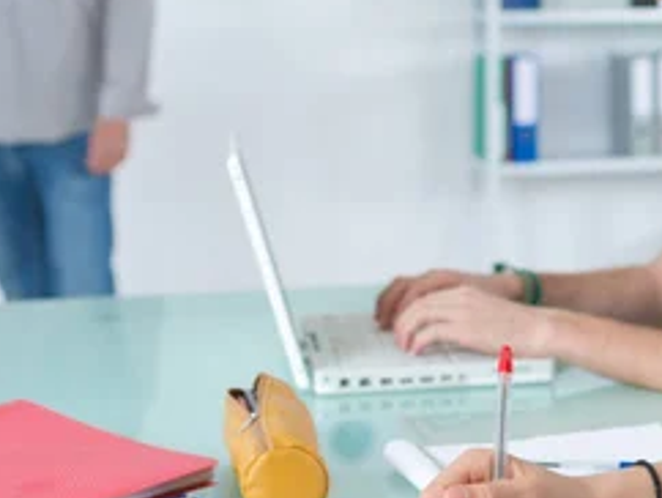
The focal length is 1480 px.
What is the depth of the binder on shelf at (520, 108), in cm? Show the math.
Edge pixels: (522, 53), (523, 163)
Real span ≈ 28.8 cm
Span in the image = √((523 − 522)² + (163 − 53)²) = 110 px
Depth = focal length × real span ÷ span in the image = 1480 × 28.8 ÷ 110 = 387.5 cm
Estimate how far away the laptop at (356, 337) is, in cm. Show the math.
Edge pixels: (225, 155), (554, 378)
Real span ≈ 40.6 cm
Span in the image = √((554 − 225)² + (378 − 155)²) = 397 px
Depth = focal length × real span ÷ span in the image = 1480 × 40.6 ÷ 397 = 151.4 cm
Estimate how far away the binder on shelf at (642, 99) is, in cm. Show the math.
Edge pixels: (641, 54), (643, 155)
Real span ≈ 27.0 cm
Span in the image = √((643 − 641)² + (155 − 54)²) = 101 px
Depth = focal length × real span ÷ span in the image = 1480 × 27.0 ÷ 101 = 395.6 cm
